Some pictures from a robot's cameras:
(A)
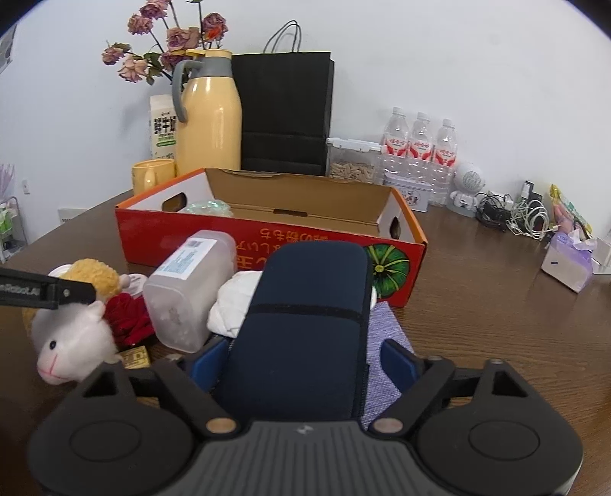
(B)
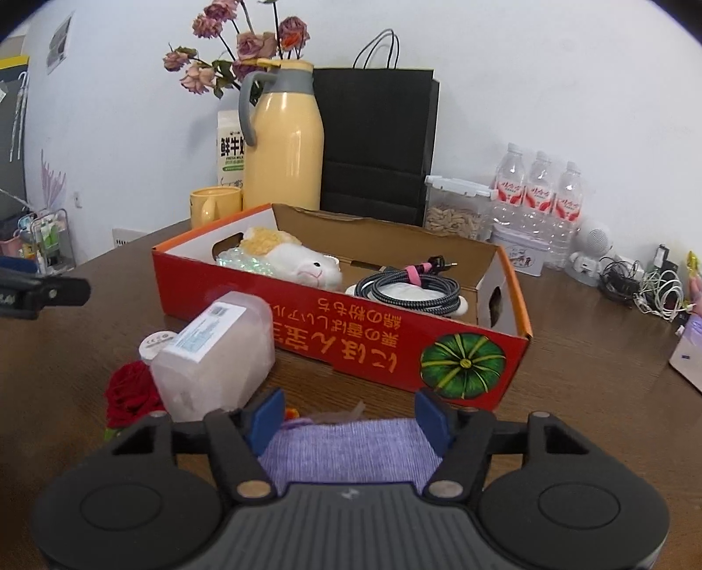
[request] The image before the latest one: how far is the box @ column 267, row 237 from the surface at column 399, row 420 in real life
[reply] around 0.214 m
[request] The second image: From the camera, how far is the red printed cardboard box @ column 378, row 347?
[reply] around 0.232 m
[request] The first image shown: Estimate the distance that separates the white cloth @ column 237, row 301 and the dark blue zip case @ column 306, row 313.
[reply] around 0.066 m
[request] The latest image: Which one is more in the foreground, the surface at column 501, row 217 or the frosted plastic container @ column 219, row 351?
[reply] the frosted plastic container @ column 219, row 351
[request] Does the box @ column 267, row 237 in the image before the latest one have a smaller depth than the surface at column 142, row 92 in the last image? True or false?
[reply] true
